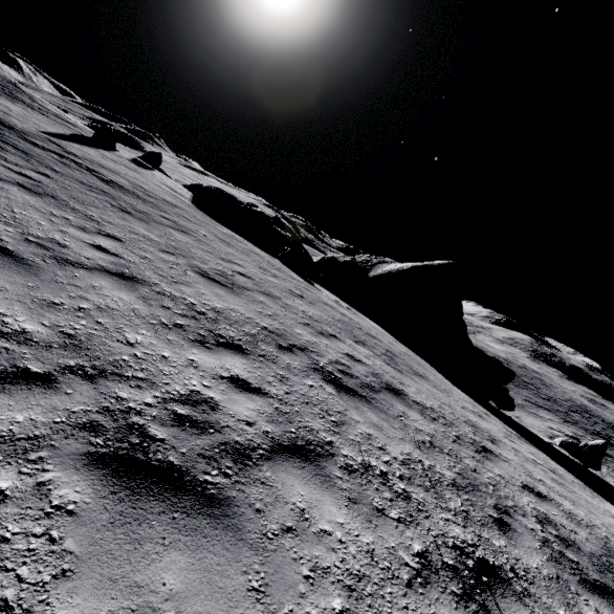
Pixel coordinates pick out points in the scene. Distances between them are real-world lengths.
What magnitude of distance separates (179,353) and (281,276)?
8991mm

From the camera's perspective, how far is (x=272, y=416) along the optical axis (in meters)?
4.19

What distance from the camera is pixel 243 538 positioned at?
254 cm

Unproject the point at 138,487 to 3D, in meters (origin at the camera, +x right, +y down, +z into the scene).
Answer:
(-1.23, 1.32, 2.47)

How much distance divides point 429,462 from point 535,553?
1.53 metres

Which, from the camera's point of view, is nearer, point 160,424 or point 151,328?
point 160,424

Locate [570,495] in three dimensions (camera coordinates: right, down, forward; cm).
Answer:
(592, 422, 786)

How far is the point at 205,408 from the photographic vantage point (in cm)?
366

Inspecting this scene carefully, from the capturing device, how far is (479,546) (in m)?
3.98

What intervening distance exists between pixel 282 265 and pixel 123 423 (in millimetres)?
14103

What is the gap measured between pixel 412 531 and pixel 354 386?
122 inches

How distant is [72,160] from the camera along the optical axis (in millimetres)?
12603

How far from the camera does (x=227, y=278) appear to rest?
346 inches

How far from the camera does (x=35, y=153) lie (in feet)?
34.9

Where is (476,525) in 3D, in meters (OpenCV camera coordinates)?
(2.11, 2.72, 4.34)

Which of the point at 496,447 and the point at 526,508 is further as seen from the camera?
the point at 496,447

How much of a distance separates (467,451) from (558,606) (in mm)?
2865

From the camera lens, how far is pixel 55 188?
8317mm

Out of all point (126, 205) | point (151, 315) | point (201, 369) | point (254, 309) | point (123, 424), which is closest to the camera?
point (123, 424)

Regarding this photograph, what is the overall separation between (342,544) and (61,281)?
4.62 metres

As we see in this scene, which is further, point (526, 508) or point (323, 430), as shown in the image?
point (526, 508)

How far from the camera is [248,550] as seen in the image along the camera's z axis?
97.6 inches

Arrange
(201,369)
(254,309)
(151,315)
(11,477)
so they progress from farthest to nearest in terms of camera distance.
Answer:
(254,309) → (151,315) → (201,369) → (11,477)
